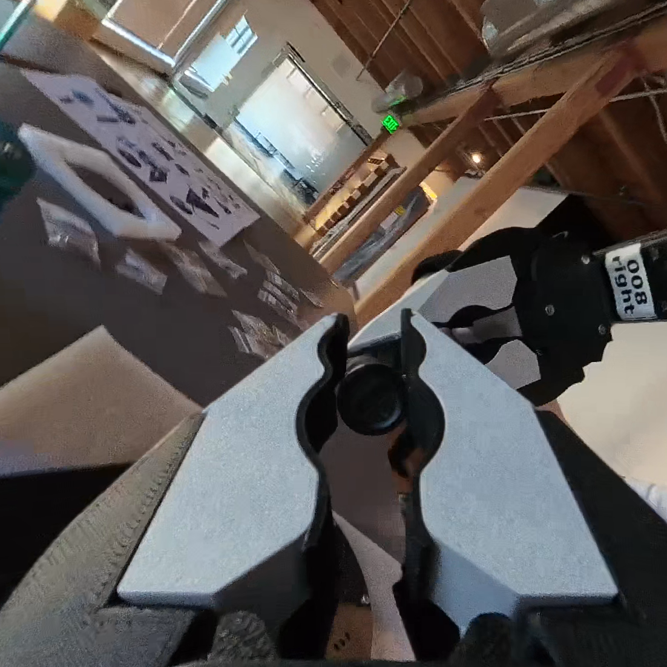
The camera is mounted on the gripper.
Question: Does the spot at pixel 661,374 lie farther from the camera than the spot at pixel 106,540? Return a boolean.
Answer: true

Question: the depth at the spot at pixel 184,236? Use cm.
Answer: 60.1 cm

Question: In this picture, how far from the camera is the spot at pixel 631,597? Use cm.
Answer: 5.8 cm

